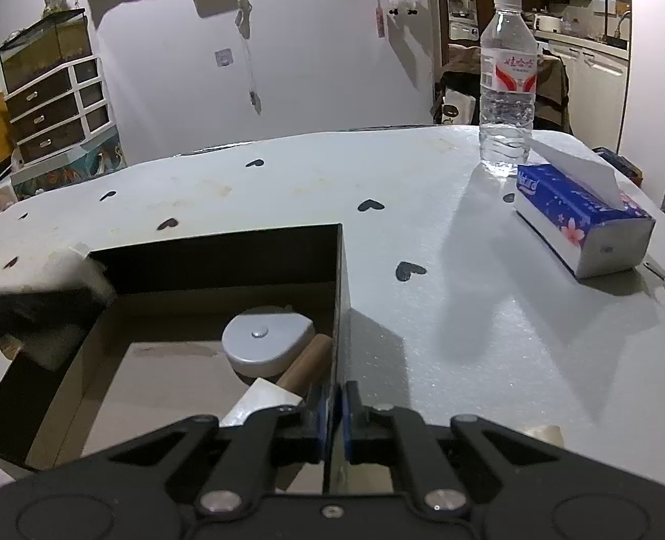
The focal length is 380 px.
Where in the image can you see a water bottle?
[507, 78]

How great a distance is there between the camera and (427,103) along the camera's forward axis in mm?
1152

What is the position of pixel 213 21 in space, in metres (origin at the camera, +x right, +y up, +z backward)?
(-0.379, 0.802, -0.999)

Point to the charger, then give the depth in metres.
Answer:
(89, 274), 0.238 metres

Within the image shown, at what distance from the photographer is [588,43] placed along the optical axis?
1.496 m

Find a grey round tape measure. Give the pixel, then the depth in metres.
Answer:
(267,338), 0.232 metres

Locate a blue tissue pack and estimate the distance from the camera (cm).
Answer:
(580, 217), 24.8 cm

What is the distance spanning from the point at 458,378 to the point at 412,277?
0.100 m

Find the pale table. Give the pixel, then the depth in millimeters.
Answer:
(431, 351), 233 millimeters

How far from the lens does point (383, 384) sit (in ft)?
0.713

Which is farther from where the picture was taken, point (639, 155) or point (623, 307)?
point (639, 155)

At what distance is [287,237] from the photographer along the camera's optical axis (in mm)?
238

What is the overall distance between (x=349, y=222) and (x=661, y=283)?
308 mm

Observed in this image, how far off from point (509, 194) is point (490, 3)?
321.7 centimetres

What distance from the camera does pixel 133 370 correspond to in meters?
0.242

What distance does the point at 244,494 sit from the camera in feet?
0.176

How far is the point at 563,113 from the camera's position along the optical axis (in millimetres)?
983

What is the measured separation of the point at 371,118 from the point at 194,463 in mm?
1254

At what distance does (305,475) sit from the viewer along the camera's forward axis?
0.161 meters

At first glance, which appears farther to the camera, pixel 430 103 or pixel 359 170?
pixel 430 103

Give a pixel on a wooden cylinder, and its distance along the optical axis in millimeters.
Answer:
(305, 364), 212 millimeters

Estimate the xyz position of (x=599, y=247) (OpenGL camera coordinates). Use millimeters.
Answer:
(209, 21, -247)

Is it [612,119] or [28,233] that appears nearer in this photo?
[28,233]
